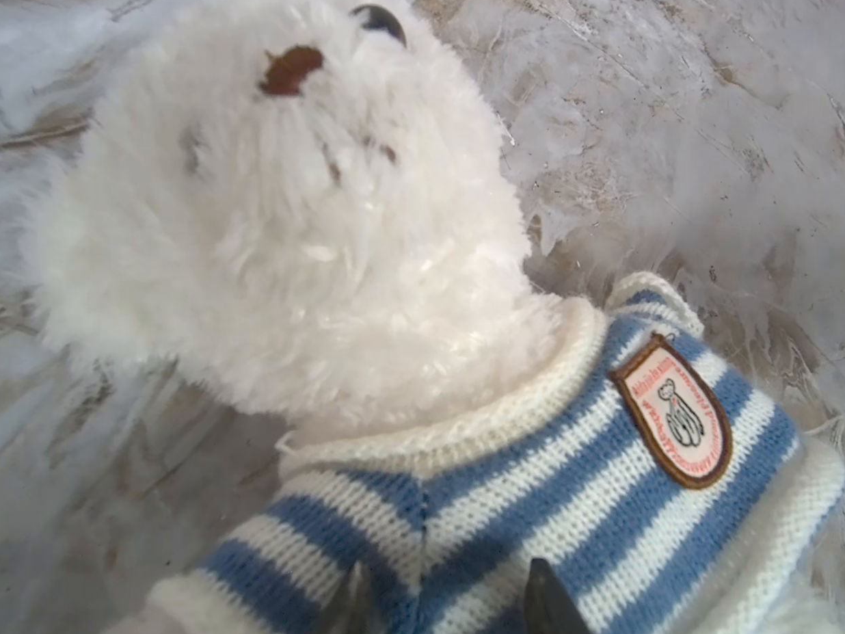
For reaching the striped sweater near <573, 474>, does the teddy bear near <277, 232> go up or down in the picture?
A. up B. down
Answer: B.
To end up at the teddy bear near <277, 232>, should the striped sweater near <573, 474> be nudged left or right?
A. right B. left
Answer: B.
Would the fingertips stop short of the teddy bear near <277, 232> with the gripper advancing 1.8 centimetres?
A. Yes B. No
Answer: A.
